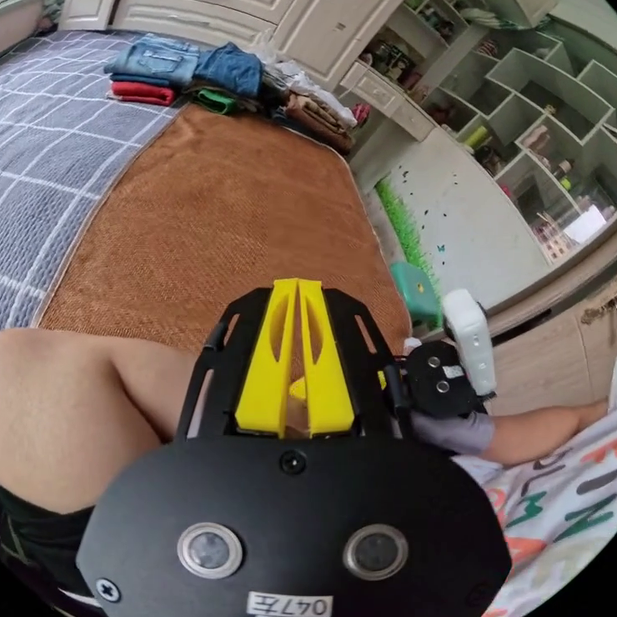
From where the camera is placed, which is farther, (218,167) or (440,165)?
(440,165)

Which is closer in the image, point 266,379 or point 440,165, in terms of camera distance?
point 266,379

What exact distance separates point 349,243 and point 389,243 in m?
1.501

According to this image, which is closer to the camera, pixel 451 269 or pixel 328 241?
pixel 328 241

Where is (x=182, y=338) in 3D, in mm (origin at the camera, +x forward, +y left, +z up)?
(310, 183, -47)

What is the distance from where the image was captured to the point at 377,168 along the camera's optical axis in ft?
7.004

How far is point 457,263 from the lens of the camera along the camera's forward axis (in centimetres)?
143.7

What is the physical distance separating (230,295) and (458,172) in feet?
6.335

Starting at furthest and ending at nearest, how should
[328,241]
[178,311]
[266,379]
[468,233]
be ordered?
[468,233] > [328,241] > [178,311] > [266,379]

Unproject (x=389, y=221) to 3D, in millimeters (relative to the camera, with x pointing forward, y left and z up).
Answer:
(1991, -764, 789)

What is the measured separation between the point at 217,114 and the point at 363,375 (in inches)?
37.86

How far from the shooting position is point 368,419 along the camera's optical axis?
0.217 feet

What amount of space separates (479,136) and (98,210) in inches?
95.12

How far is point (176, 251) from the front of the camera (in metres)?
0.366

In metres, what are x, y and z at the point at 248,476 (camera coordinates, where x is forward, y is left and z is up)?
(0.047, 0.014, -0.041)

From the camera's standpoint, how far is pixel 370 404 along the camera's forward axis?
0.230ft

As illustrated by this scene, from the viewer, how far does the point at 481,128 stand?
1249mm

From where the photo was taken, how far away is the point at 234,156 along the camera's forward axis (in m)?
0.572

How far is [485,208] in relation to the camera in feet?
4.066

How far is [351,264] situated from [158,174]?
53.1cm

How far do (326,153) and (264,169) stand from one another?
1.445 feet

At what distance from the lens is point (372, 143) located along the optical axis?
2099mm

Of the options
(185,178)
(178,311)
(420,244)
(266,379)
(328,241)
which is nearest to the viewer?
(266,379)
